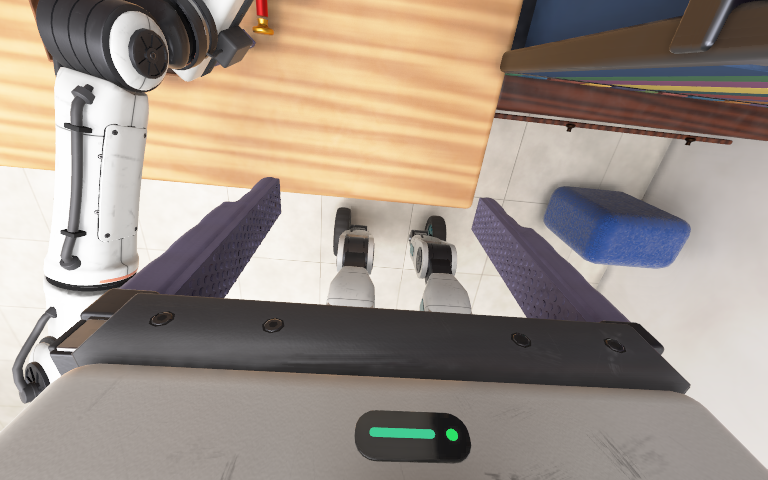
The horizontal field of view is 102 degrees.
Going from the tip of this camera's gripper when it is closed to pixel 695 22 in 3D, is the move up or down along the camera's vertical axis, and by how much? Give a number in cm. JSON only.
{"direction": "up", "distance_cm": 11.2}

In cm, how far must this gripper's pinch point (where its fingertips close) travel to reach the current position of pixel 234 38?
27.4

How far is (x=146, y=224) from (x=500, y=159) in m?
1.57

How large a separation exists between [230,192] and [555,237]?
148.7 cm

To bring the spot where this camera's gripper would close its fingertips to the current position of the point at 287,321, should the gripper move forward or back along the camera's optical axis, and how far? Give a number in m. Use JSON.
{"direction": "back", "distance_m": 0.135}

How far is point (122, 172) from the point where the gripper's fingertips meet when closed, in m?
0.23

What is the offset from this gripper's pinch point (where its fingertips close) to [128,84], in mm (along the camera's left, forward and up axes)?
(197, 37, 98)

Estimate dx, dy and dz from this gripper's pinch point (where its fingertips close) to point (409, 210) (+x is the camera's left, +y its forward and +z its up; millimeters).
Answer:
(-116, 1187, 109)

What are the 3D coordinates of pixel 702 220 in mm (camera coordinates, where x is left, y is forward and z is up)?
(-1166, 1143, 71)

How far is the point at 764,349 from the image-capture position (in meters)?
0.94

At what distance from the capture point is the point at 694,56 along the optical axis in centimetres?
20.1

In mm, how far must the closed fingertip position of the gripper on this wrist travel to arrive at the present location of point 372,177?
392

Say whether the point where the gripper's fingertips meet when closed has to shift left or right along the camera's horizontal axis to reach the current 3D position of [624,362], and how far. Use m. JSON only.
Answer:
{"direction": "right", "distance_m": 0.058}

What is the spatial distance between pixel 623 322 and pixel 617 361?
0.04 m

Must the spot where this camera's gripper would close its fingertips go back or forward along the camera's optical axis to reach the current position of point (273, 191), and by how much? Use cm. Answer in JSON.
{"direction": "back", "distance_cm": 2.4}

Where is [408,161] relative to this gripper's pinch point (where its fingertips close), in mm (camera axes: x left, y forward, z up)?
(-48, 368, 121)

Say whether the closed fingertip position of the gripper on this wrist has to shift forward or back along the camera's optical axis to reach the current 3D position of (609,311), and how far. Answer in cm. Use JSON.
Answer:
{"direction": "back", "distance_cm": 10.0}

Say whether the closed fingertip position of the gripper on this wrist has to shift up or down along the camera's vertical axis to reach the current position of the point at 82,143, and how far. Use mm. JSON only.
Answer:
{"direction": "up", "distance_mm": 50}

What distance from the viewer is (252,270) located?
151.6cm

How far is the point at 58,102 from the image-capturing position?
0.23m
